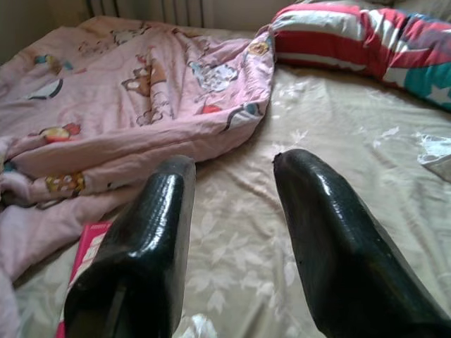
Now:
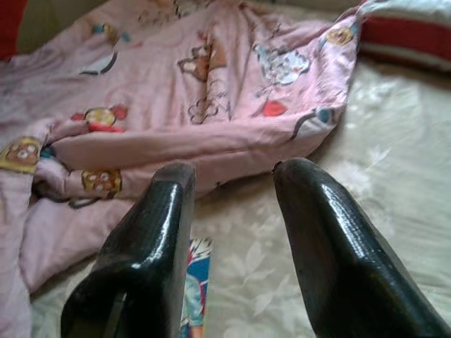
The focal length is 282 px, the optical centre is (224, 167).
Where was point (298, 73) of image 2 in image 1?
[229, 81]
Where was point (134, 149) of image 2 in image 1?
[93, 151]
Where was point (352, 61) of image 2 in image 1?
[271, 67]
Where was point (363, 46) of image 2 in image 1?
[279, 56]
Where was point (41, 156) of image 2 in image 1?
[4, 169]
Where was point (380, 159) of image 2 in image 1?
[301, 138]
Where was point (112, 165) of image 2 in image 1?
[73, 168]
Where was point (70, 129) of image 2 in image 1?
[28, 144]
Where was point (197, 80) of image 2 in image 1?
[141, 95]
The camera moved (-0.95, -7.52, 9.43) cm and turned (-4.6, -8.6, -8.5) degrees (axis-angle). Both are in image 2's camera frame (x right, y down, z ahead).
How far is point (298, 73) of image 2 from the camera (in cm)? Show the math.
In image 1: (229, 81)
Lens distortion: small
Without the rotation = (229, 81) rotated by (4.6, 8.6, 8.5) degrees = (287, 59)
Shift in y = 59 - 73 = -14 px
Pixels from centre = 59 - 167 = -108 px
Depth = (focal length * move down - pixels from centre * move ahead) / shift = (282 * (-7.52) - (-108) * 9.43) / (-14) = (-2120.64 - (-1018.44)) / (-14) = -1102.2 / (-14) = 78.7 cm
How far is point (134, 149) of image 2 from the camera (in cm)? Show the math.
In image 1: (93, 151)
Lens distortion: small
Without the rotation = (93, 151) rotated by (4.6, 8.6, 8.5) degrees = (145, 114)
Shift in y = 114 - 149 = -35 px
Pixels from centre = 114 - 167 = -53 px
Depth = (focal length * move down - pixels from centre * move ahead) / shift = (282 * (-7.52) - (-53) * 9.43) / (-35) = (-2120.64 - (-499.79)) / (-35) = -1620.85 / (-35) = 46.3 cm
